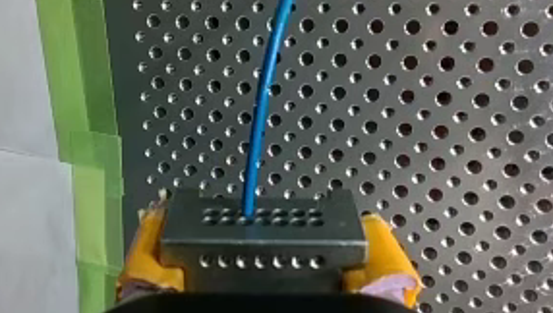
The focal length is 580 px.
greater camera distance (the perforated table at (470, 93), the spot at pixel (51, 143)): spot at pixel (51, 143)
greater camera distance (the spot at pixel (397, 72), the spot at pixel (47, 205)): spot at pixel (47, 205)
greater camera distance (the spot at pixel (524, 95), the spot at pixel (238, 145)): spot at pixel (238, 145)
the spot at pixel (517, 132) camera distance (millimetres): 337
